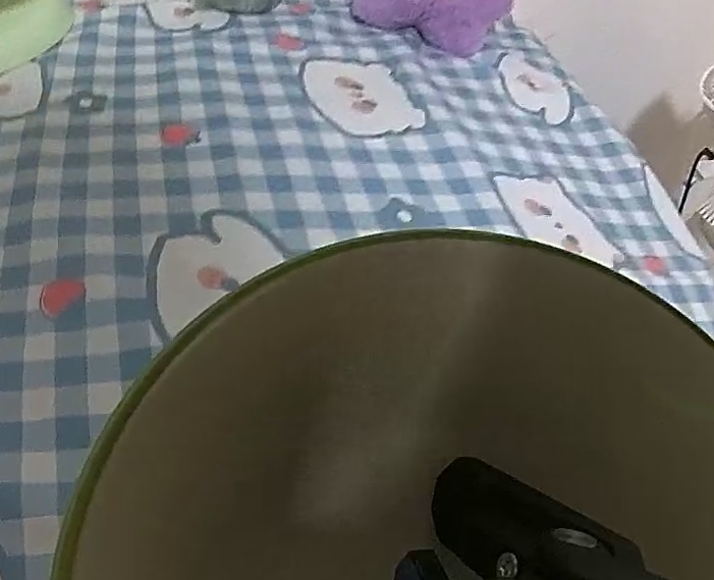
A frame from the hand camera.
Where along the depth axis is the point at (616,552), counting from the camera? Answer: 7.9 centimetres.
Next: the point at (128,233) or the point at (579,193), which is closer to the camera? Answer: The point at (128,233).
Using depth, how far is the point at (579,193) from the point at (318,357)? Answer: 38.5 centimetres.
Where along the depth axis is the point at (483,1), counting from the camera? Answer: 49.9 centimetres.
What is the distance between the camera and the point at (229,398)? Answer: 9.1 centimetres.
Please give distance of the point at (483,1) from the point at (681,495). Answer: 48.8 centimetres.
